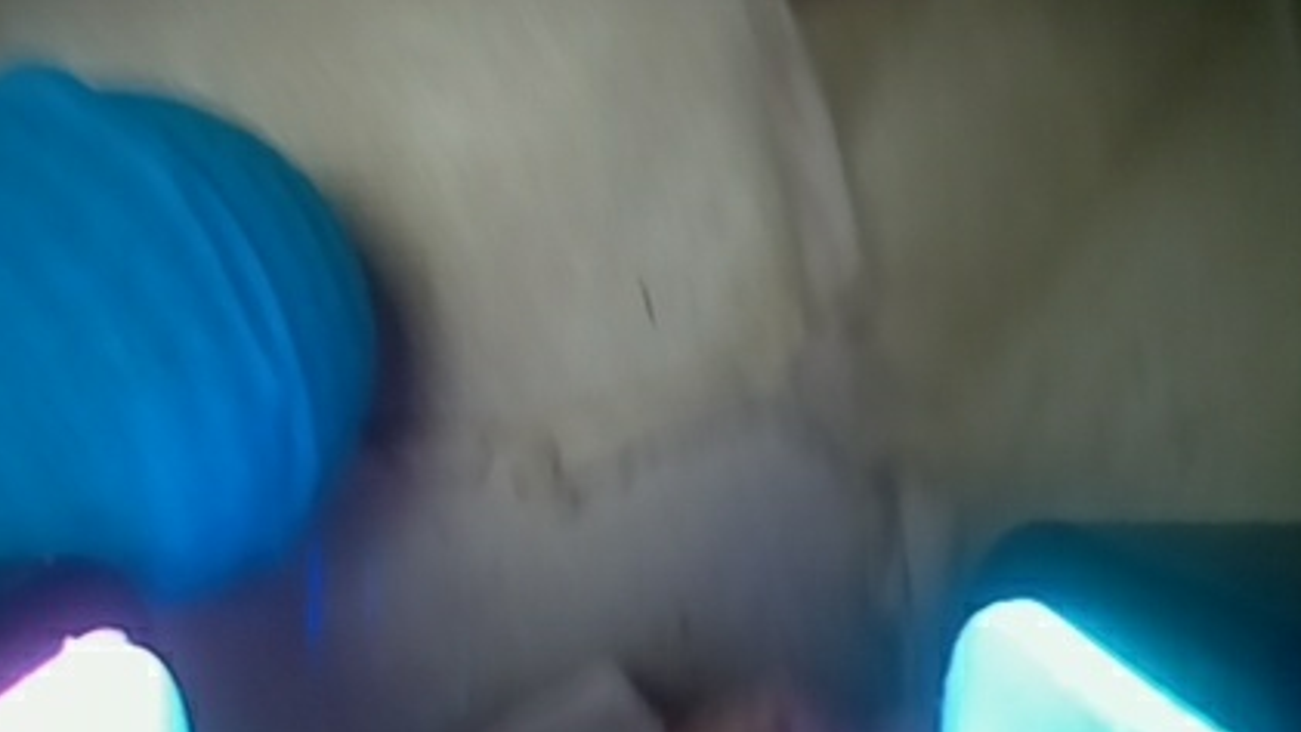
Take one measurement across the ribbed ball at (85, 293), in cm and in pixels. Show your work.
True size: about 3.2 cm
Edge pixels: (49, 558), (113, 90)
Size in the image = sqrt((113 - 49)^2 + (558 - 90)^2) = 472 px
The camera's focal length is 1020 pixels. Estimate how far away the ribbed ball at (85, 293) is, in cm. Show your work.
Distance from the camera = focal length * true size / size in the image = 1020 * 3.2 / 472 = 6.9 cm
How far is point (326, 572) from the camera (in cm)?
9.3
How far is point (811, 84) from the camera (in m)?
0.089
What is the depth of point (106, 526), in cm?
6.8
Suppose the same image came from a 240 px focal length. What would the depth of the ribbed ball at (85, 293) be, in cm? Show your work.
Distance from the camera = focal length * true size / size in the image = 240 * 3.2 / 472 = 1.6 cm
